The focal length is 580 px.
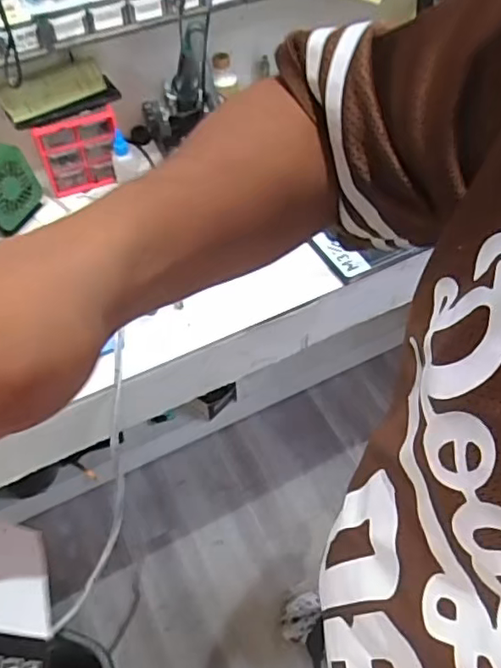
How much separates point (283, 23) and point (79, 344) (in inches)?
37.44

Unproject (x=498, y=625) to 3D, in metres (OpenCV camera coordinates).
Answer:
(0.096, 0.113, 0.217)

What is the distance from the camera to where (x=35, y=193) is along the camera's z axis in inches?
35.67

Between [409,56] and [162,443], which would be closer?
[409,56]

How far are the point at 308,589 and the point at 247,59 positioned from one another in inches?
43.33

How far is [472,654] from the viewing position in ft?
0.729

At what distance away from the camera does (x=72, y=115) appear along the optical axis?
882 millimetres

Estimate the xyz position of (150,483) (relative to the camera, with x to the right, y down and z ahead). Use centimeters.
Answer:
(-25.2, 37.8, 145.9)

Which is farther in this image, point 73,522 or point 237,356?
point 73,522

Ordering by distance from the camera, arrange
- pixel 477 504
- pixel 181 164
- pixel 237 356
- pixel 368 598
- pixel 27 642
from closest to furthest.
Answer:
pixel 27 642 → pixel 477 504 → pixel 181 164 → pixel 368 598 → pixel 237 356

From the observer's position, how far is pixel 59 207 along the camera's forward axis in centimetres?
94.0

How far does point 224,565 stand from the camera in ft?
4.439

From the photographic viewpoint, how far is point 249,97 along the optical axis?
33.0cm

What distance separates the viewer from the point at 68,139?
895mm

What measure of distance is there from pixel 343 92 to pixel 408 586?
0.824ft

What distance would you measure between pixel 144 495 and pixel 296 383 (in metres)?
0.494

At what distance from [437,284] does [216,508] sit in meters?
1.227

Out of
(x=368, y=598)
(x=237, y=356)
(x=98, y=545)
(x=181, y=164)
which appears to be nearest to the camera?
(x=181, y=164)

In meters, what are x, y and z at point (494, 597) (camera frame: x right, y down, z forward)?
(0.096, 0.104, 0.221)

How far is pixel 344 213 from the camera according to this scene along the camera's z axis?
35.2 centimetres

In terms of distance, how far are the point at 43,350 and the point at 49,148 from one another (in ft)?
2.667

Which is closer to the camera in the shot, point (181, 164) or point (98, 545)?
point (181, 164)

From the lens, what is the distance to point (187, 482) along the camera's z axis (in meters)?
1.461
